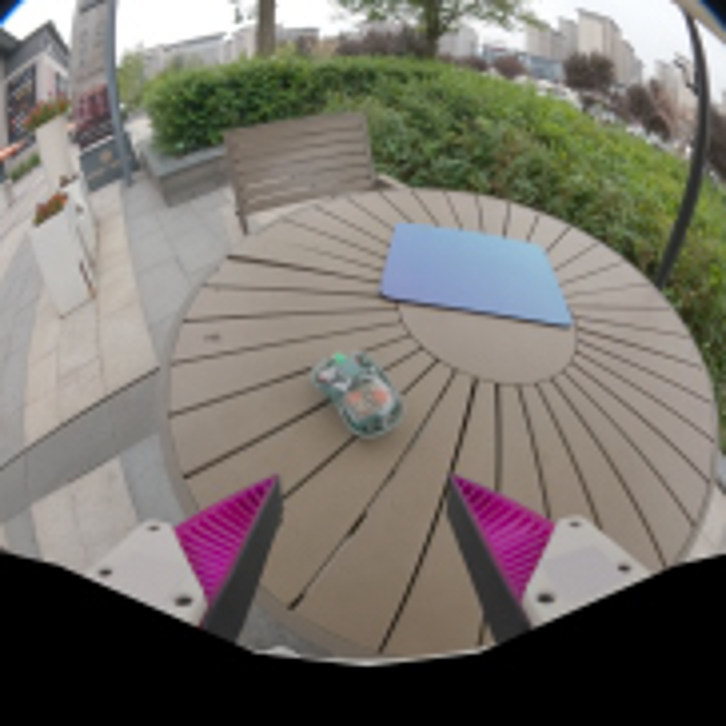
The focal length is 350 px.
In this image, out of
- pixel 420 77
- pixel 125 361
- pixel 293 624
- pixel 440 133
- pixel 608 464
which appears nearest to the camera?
pixel 293 624

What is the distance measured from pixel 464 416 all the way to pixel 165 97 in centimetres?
347.2

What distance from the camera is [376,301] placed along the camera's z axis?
42.4 cm

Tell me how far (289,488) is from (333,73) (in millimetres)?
3905

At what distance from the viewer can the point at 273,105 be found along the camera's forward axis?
261.5 centimetres

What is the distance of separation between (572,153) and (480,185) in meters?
0.69

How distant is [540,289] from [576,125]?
2712 millimetres

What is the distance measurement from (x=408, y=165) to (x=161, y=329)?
1.95m

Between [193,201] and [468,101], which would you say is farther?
[193,201]

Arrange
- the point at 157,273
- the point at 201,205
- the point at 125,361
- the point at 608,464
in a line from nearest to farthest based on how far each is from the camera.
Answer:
1. the point at 608,464
2. the point at 125,361
3. the point at 157,273
4. the point at 201,205

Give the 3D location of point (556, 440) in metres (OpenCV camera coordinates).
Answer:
(0.186, 0.076, 0.294)

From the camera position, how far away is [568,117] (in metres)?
1.88

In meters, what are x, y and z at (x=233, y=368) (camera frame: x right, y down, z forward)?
(-0.137, 0.007, 0.352)

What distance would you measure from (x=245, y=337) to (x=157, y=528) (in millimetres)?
309

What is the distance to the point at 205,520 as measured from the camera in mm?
111

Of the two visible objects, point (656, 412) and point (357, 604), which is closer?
point (357, 604)

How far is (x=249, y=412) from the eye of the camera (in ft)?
1.04

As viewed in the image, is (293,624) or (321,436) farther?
(321,436)

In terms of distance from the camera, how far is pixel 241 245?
52.0 cm

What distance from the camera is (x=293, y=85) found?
2.56 metres

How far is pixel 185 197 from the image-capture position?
8.220 ft

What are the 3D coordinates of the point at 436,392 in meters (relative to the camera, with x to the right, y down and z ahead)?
(0.071, 0.029, 0.333)

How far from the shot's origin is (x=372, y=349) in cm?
37.3
